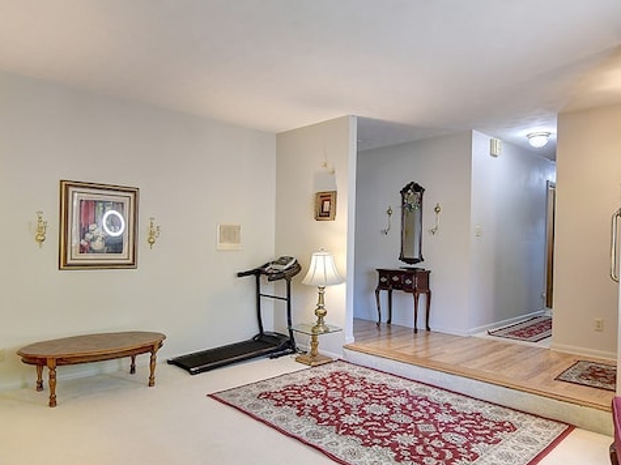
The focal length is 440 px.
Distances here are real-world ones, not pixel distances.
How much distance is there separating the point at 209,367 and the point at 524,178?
16.3 ft

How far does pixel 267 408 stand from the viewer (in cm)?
337

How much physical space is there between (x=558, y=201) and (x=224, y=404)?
3952 mm

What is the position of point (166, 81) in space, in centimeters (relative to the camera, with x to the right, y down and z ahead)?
(-122, -128, 385)

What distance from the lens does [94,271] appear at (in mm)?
4234

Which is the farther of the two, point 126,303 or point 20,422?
point 126,303

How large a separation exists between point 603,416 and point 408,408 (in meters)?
1.32

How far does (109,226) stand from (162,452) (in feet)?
7.84

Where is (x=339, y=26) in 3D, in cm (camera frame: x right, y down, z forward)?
(18, -127, 280)

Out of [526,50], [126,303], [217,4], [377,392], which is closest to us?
[217,4]

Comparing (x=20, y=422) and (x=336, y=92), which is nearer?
(x=20, y=422)

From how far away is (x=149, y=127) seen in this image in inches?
180

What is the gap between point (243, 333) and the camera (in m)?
5.32

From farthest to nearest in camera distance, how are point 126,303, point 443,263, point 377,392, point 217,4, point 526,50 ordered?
point 443,263, point 126,303, point 377,392, point 526,50, point 217,4

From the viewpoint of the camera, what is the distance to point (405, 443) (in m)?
2.77

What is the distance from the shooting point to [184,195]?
15.8 ft

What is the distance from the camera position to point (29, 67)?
11.8ft

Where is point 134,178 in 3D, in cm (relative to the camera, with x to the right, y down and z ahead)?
(-175, -53, 447)

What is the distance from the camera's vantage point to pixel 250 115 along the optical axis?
15.8 feet

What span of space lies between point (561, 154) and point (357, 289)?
128 inches

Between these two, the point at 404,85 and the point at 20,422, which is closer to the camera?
the point at 20,422

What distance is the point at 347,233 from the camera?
4826 millimetres

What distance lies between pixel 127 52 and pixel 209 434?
2735mm
